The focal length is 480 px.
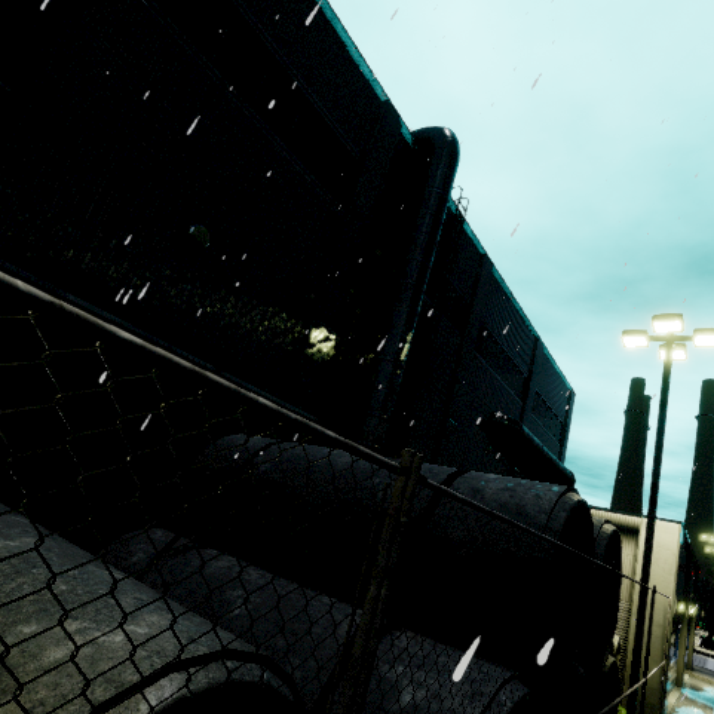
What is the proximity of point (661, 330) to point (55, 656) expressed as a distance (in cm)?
1447

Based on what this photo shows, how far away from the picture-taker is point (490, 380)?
21.9m

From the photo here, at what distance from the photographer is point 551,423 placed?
2954cm

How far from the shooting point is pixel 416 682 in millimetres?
3502

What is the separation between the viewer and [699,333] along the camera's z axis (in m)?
12.4

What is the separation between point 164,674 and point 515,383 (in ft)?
79.7

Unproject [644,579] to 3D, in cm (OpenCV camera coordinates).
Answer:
(712, 551, 1083)

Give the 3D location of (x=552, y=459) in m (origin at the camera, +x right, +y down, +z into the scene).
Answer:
(11.16, 5.88, 25.72)

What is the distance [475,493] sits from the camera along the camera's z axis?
4.82 meters

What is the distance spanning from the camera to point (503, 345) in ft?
75.6

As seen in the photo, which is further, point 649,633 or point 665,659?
point 665,659

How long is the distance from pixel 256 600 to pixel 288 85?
39.7 feet

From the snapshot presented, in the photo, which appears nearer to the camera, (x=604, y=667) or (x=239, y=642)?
(x=239, y=642)

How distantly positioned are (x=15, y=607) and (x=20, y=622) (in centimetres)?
21

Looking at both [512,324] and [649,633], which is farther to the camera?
[512,324]

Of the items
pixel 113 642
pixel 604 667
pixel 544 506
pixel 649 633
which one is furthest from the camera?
pixel 649 633

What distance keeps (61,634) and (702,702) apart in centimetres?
2184

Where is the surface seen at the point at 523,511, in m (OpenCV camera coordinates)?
(1.62, 1.50, 4.37)

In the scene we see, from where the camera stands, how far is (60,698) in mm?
2085

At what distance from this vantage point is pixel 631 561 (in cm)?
1281

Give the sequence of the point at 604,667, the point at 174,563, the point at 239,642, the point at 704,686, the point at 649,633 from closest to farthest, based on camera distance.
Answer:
the point at 239,642 → the point at 174,563 → the point at 604,667 → the point at 649,633 → the point at 704,686

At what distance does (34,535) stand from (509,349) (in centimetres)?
2221

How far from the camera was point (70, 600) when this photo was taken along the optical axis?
114 inches
